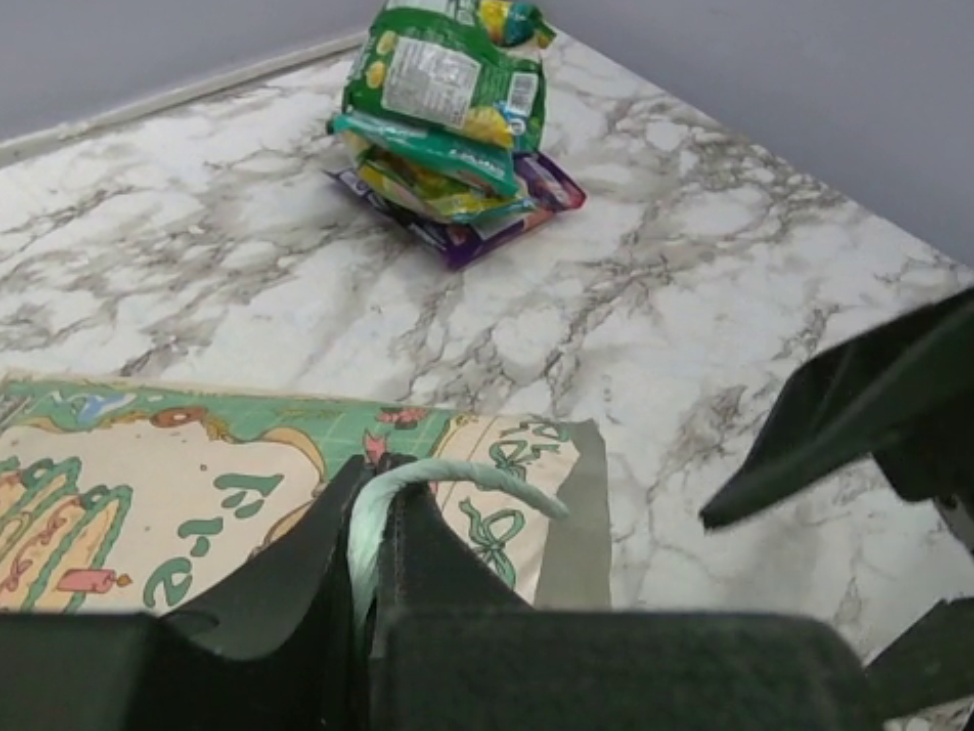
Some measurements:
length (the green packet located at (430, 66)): 130 mm.
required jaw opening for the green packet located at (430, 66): 73 mm.
